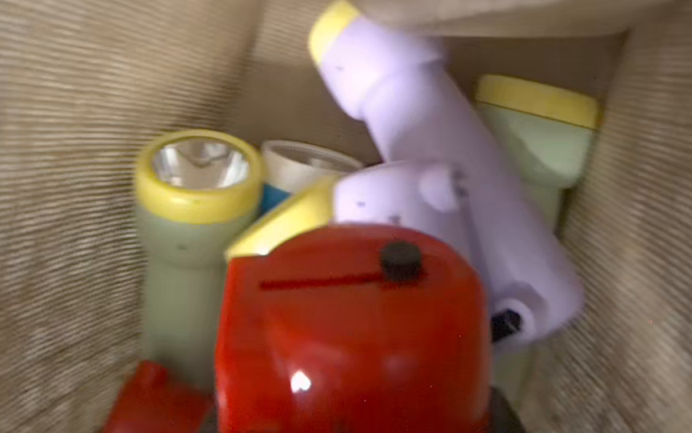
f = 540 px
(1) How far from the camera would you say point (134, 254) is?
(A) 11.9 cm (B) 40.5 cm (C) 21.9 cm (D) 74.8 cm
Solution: C
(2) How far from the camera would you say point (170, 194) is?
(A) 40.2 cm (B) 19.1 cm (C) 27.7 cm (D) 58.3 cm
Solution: B
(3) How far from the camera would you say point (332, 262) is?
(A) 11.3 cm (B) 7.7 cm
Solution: B
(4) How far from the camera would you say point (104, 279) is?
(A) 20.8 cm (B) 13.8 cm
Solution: A
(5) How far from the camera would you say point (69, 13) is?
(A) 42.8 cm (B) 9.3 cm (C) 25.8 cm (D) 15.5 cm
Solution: D
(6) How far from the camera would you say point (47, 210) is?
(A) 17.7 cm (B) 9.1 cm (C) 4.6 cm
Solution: A
